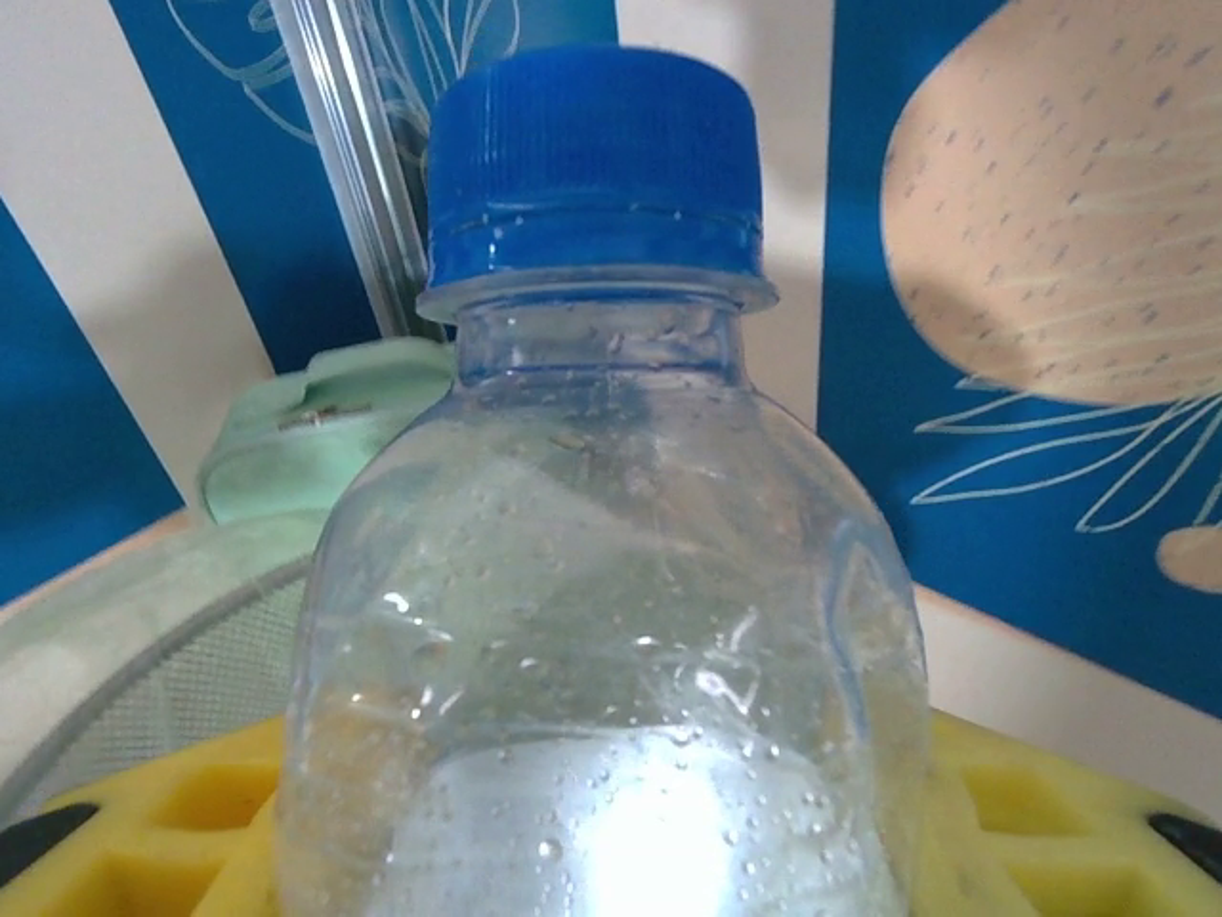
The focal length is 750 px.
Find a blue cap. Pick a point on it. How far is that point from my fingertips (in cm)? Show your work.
Where the fingertips would meet: pixel (618, 726), depth: about 9.4 cm
Blue cap: pixel (589, 163), depth: about 7.7 cm
Forward = object depth - fingertip depth = 7.7 - 9.4 = -1.7 cm
Right of the fingertips: about -0.3 cm
Down from the fingertips: about -6.4 cm
Straight-line distance = sqrt(forward^2 + right^2 + down^2) = sqrt((-1.7)^2 + (-0.3)^2 + (-6.4)^2) = 6.6 cm
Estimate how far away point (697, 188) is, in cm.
8.0
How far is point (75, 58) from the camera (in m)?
0.455
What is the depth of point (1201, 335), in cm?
27.6
